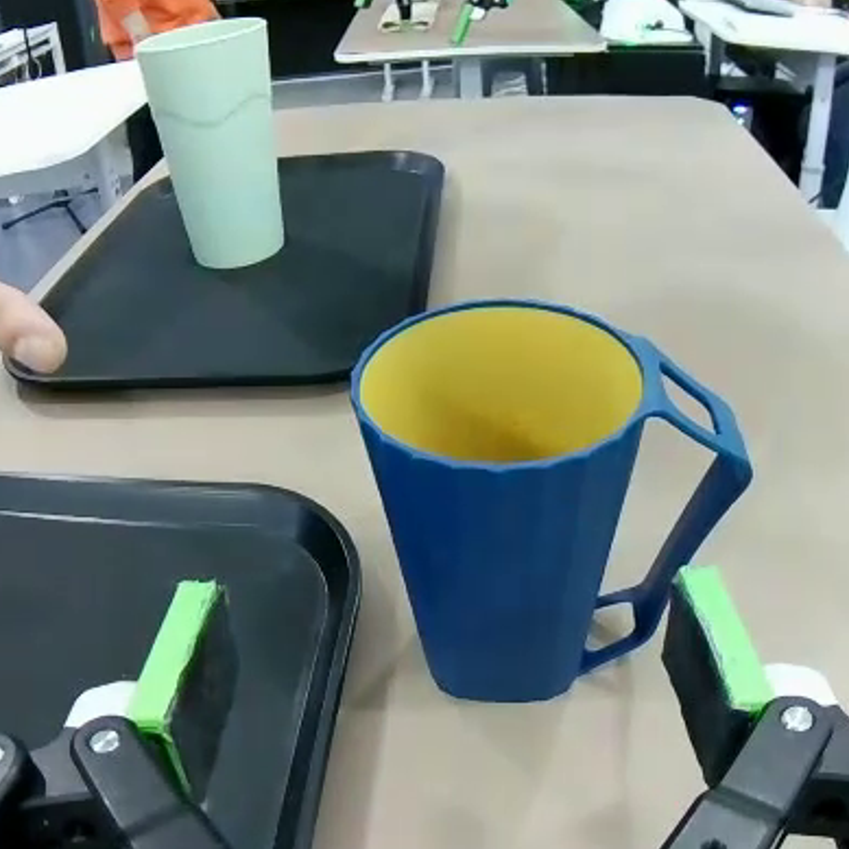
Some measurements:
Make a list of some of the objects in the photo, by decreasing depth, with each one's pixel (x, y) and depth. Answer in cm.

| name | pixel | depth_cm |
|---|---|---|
| black tray | [354, 262] | 51.2 |
| light green cup | [208, 86] | 44.2 |
| blue mug | [500, 439] | 25.8 |

